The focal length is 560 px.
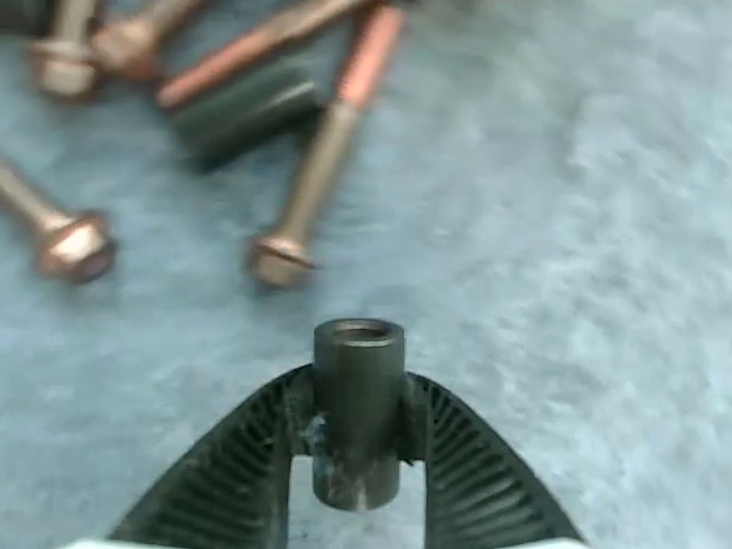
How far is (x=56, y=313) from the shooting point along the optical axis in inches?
6.00

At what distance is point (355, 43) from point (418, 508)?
0.407ft

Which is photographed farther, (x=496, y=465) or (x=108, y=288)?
(x=108, y=288)

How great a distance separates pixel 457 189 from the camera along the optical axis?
14.8 centimetres

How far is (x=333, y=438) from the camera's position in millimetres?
112

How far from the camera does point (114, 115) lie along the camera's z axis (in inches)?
5.92

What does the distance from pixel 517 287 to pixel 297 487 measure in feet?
0.261

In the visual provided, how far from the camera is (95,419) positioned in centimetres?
15.3

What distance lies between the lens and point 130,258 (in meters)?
0.151

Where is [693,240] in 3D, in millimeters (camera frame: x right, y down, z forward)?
(87, -9, 146)

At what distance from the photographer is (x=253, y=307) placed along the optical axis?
0.151 metres

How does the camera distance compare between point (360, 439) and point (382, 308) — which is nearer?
point (360, 439)

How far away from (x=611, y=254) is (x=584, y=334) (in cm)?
2.2

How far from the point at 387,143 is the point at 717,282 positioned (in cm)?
9.5

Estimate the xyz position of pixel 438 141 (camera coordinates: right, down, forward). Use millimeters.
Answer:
(19, -35, 148)

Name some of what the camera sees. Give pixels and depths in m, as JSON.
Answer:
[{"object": "loose sleeve", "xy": [244, 109], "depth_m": 0.136}, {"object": "long bolt", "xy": [318, 178], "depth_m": 0.140}, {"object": "held sleeve", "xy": [358, 352], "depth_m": 0.109}]

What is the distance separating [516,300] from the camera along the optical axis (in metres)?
0.149
